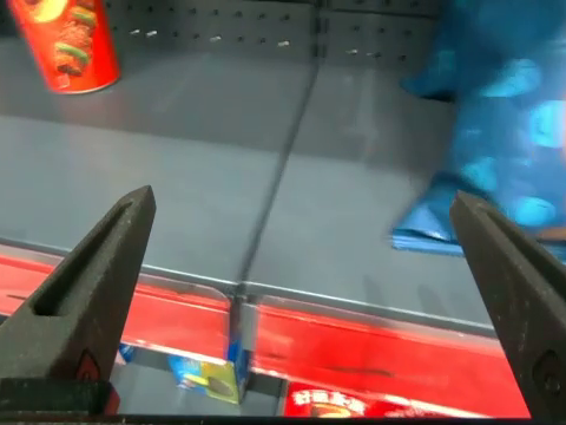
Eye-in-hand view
The surface at (201, 105) — depth (cm)?
=> 34
Can you tell if the surface at (554, 367) is closer to the camera than the blue bag near (526, 118)? Return a boolean.
=> True
Can you measure the surface at (303, 202) to the blue bag near (526, 118) (cm)?
=> 13
